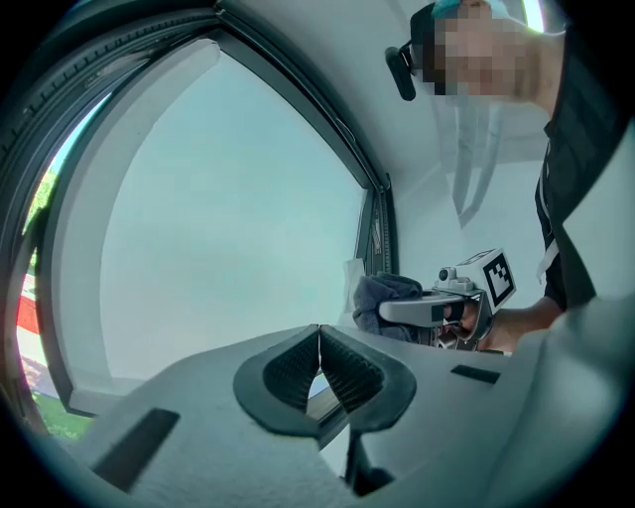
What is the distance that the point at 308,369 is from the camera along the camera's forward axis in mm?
86

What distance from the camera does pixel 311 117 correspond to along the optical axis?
36.5 cm

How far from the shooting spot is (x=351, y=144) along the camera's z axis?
1.350 ft

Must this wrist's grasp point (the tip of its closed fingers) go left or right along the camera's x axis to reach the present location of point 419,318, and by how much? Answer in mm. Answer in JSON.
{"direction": "right", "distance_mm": 107}

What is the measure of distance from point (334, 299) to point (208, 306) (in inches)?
15.99

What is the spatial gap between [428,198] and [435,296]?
0.575m

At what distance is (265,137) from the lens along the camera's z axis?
0.950ft

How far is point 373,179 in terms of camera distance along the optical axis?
54.8 centimetres

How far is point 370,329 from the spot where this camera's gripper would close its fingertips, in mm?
83

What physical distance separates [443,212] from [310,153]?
1.807 ft

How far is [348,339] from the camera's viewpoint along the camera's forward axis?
0.267ft

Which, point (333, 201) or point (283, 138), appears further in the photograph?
point (333, 201)

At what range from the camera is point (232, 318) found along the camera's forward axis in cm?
26.2

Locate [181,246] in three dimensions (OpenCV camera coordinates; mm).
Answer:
(-220, -8, 191)

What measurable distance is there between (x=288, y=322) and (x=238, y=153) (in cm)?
41.8

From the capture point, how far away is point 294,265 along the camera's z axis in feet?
1.271

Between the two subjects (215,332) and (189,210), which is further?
(215,332)

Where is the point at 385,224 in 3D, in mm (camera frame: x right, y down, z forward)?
(286, -113, 597)

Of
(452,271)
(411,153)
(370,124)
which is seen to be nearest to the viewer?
(452,271)

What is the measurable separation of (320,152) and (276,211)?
0.914ft

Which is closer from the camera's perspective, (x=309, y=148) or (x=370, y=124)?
(x=309, y=148)

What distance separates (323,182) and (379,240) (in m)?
0.330

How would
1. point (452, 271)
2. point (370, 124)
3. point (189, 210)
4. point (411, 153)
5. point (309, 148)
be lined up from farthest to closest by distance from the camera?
point (411, 153)
point (370, 124)
point (309, 148)
point (189, 210)
point (452, 271)

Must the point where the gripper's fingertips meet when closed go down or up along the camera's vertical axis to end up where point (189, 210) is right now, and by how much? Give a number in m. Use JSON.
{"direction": "up", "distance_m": 0.120}

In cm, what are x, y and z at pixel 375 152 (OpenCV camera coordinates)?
(25.5, -43.9, 56.7)

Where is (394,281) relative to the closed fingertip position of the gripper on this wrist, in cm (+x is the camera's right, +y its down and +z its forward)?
(9.3, -1.4, 7.3)

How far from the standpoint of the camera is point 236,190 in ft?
0.848
